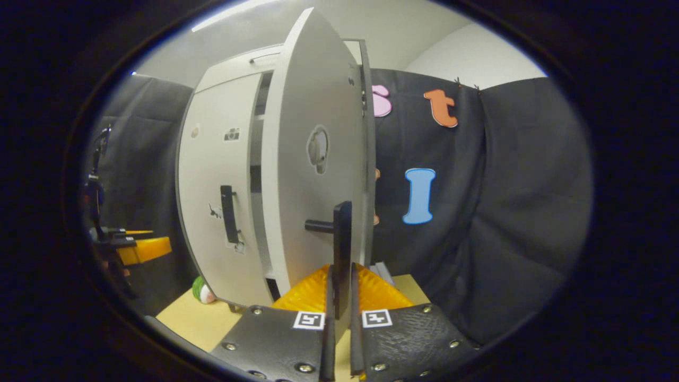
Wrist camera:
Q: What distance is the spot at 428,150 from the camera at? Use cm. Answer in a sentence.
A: The camera is separated from the spot at 428,150 by 69.1 centimetres.
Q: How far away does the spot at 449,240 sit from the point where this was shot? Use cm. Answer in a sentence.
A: Seen from the camera, the spot at 449,240 lies at a depth of 74.3 centimetres.
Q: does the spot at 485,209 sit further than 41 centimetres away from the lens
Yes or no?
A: yes
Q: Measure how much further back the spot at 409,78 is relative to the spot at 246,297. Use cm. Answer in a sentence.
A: The distance from the camera to the spot at 409,78 exceeds that to the spot at 246,297 by 34.2 centimetres.
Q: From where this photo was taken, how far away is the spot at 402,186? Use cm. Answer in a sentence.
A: The camera is separated from the spot at 402,186 by 72.2 centimetres.
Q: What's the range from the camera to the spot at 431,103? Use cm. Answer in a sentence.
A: In camera coordinates, the spot at 431,103 has a depth of 66.6 centimetres.
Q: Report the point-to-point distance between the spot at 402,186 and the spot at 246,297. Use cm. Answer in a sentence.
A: The segment joining the spot at 402,186 and the spot at 246,297 has a length of 75.9 centimetres.
